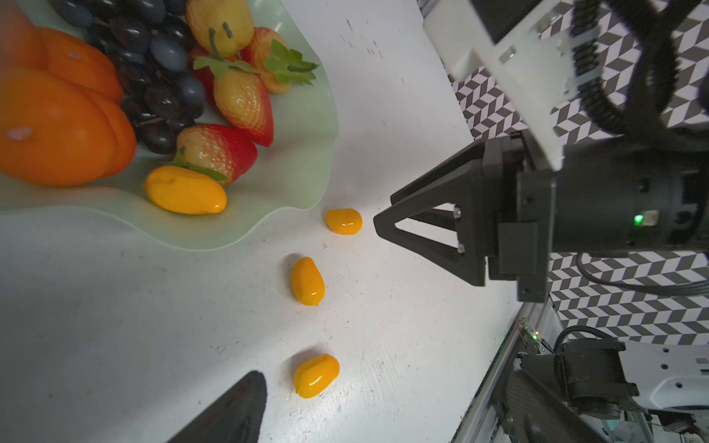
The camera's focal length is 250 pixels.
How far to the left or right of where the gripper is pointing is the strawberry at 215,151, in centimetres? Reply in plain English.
Lining my fingers up with the strawberry at 215,151 takes a sideways move of 10.6 cm to the left.

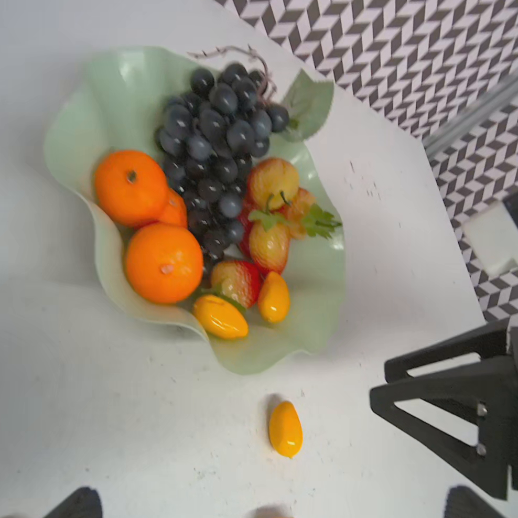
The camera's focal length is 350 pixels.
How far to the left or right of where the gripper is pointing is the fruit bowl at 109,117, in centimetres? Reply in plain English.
Lining my fingers up with the fruit bowl at 109,117 takes a sideways move of 9.0 cm to the left.

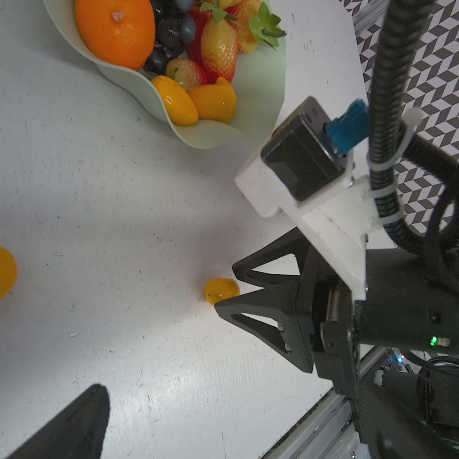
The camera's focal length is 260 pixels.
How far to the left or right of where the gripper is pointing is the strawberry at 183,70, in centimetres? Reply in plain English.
Lining my fingers up with the strawberry at 183,70 takes a sideways move of 2.9 cm to the left.

